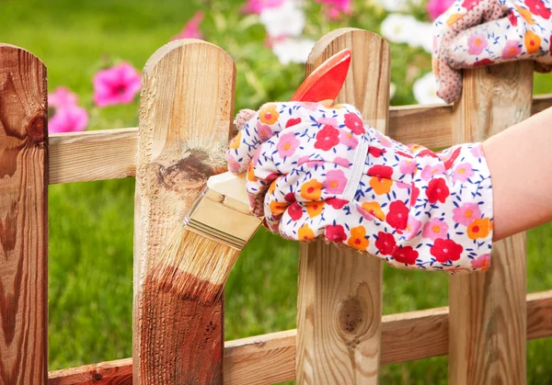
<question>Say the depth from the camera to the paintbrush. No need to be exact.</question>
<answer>83 centimeters.</answer>
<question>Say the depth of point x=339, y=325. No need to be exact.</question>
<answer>94 centimeters.</answer>
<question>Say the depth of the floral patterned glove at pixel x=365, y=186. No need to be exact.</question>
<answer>78 centimeters.</answer>
